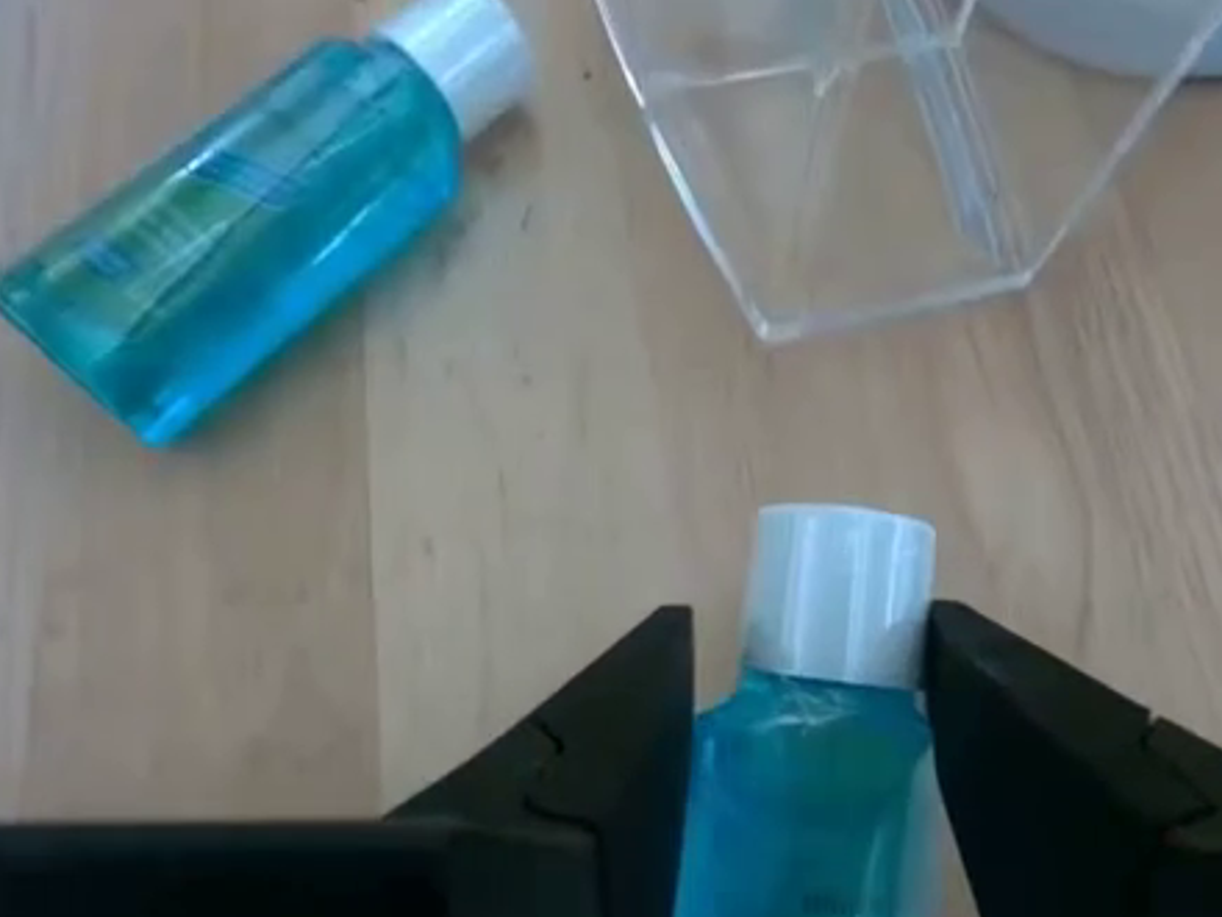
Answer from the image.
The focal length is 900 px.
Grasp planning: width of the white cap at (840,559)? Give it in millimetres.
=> 21 millimetres
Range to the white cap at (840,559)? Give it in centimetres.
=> 10 centimetres
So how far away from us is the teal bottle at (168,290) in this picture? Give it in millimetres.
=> 129 millimetres
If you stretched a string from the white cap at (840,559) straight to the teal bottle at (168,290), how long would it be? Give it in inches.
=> 4 inches
